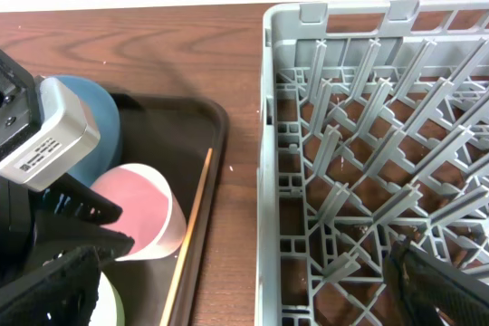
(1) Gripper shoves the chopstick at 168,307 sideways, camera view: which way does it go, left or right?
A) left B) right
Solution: A
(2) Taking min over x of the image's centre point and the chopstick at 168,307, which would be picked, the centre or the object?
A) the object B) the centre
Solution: A
